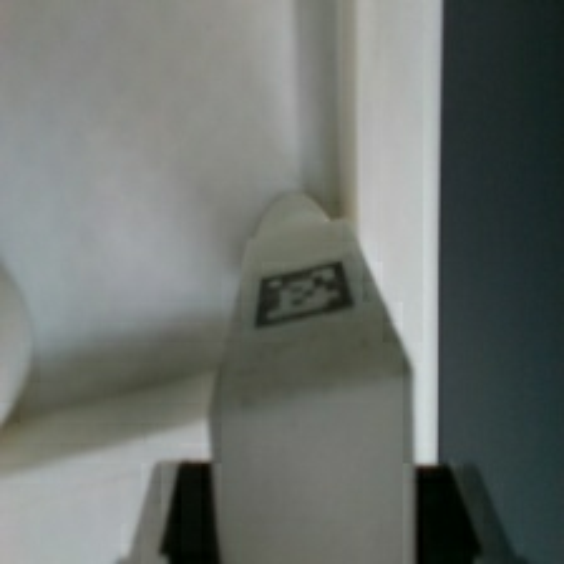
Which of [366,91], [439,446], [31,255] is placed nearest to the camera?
[366,91]

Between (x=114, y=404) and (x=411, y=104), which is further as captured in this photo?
(x=114, y=404)

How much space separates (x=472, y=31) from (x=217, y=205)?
103 mm

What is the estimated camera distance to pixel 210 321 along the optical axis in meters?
0.154

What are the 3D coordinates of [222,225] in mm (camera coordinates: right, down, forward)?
(-24, -11, 149)

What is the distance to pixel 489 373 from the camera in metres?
0.174

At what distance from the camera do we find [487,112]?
157 millimetres

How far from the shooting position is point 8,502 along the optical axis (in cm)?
12.9

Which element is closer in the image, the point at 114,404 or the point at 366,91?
the point at 366,91

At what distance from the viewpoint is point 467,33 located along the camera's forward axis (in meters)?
0.152

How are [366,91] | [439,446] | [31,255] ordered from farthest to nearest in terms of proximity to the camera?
[439,446] > [31,255] > [366,91]

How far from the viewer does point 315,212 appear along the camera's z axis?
14.6 cm

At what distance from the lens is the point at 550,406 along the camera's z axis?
0.180 m

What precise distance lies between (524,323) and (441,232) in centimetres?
4.6

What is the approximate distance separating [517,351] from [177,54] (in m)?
0.156

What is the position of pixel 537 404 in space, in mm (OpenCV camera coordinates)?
(113, 32, 179)

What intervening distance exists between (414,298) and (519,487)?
9.6cm

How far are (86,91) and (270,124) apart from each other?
6.4 centimetres

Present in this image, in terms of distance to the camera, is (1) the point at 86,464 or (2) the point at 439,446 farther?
(2) the point at 439,446

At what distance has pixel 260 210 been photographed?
15.0cm

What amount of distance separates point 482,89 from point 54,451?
0.560 ft

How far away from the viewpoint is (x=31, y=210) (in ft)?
0.463

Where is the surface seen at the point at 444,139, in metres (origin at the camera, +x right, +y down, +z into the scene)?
(0.062, -0.030, 0.157)
